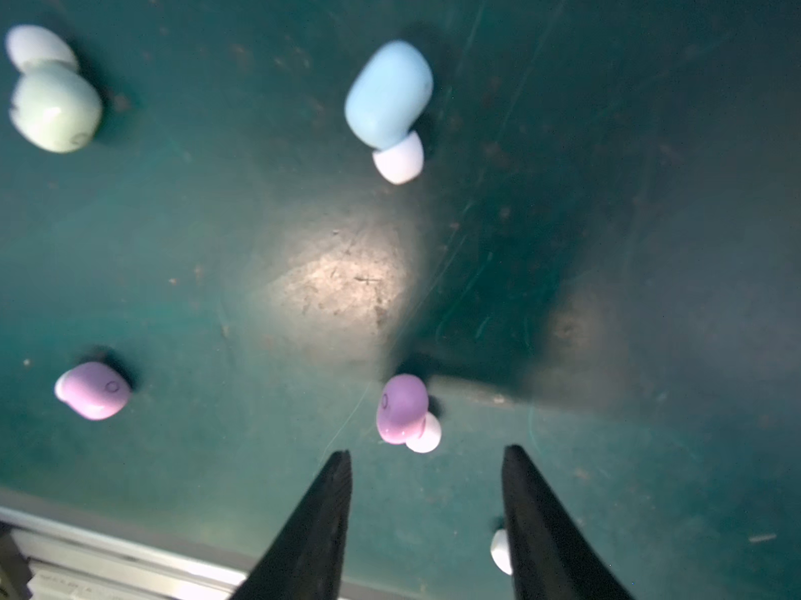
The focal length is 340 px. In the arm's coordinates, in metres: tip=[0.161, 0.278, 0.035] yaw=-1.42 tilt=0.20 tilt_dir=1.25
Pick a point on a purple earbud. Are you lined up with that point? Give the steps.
Purple earbud: pixel (409, 424)
Spot straight below the gripper: (442, 409)
Offset right in the picture ≈ -0.009 m
Offset up in the picture ≈ 0.004 m
Picture right, in the arm's axes = (cos(yaw), sin(yaw)) = (cos(-1.42), sin(-1.42)) = (0.150, -0.989)
Picture up, in the arm's axes = (-sin(yaw), cos(yaw)) = (0.989, 0.150)
Move = offset right × picture right + offset up × picture up = -0.009 × (0.150, -0.989) + 0.004 × (0.989, 0.150) = (0.003, 0.010) m
Goal = tip + move = (0.161, 0.278) + (0.003, 0.010) = (0.164, 0.288) m
Distance to move = √(0.003² + 0.010²) = 0.010 m
Lined up (within 0.02 m)? 0.010 < 0.02, so yes
